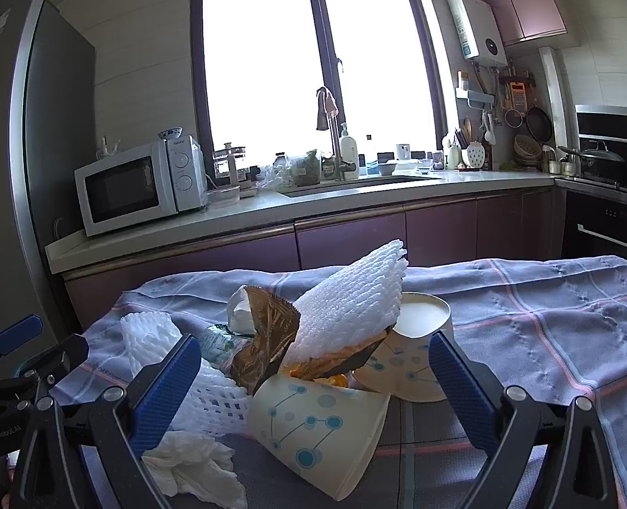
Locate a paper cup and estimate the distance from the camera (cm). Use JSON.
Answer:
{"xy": [316, 426], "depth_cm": 13.8}

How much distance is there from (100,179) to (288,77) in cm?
103.3

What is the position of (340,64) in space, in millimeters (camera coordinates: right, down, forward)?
(149, -1054, 1295)

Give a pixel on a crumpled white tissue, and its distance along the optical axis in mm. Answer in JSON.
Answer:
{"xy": [197, 467], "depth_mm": 137}

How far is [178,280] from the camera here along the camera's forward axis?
47.8cm

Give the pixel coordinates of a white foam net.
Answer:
(352,302)

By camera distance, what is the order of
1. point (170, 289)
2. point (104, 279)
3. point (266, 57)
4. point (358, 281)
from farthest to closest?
point (266, 57), point (104, 279), point (170, 289), point (358, 281)

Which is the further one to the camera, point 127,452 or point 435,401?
point 435,401

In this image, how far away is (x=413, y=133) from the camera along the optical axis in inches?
60.47

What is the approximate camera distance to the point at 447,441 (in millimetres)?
149

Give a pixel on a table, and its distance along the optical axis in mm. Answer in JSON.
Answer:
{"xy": [540, 330], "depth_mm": 225}

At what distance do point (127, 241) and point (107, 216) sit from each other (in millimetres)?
276

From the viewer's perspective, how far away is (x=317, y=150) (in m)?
1.163

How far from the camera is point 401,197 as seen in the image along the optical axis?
2.646ft

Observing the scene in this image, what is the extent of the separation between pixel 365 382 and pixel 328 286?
97 mm

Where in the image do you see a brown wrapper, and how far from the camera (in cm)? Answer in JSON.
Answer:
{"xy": [265, 339], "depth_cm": 20.2}

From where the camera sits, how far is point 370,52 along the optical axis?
4.341 feet

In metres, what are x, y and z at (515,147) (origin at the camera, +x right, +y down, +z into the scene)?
(1.413, -0.759, 1.489)

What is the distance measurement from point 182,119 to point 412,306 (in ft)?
4.167

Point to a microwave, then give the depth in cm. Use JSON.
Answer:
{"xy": [137, 183], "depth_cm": 76.5}

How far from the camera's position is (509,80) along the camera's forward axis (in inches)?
52.88

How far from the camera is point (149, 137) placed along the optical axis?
103.6 cm

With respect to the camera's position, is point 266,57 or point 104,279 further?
point 266,57
